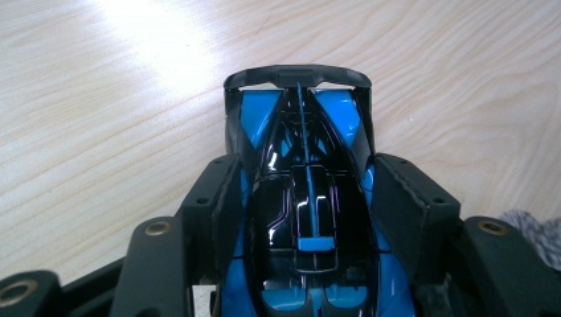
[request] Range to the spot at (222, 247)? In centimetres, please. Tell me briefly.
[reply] 7.3 centimeters.
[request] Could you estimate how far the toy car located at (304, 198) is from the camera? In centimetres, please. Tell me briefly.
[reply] Its depth is about 8.2 centimeters.
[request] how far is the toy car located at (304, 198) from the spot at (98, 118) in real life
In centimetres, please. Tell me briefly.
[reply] Approximately 13.9 centimeters.
